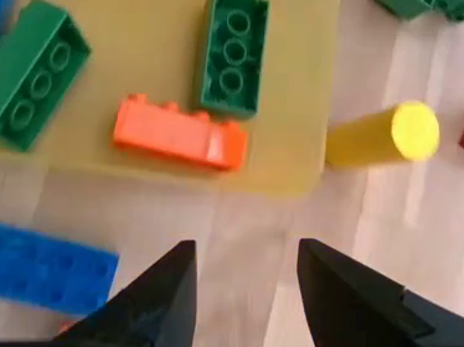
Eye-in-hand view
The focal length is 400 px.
Suppose the image were accidentally flipped top-to-bottom. On which side of centre would the blue bar at pixel 40,269 then be, left or right? Left.
If the camera were level and pointing due north, would the blue bar at pixel 40,269 be toward the east or west? West.
In a NumPy image array indexed as img[row, col] with row 0 at the top, is the row index of the yellow cylinder at pixel 381,136 smaller than that of the blue bar at pixel 40,269? Yes.
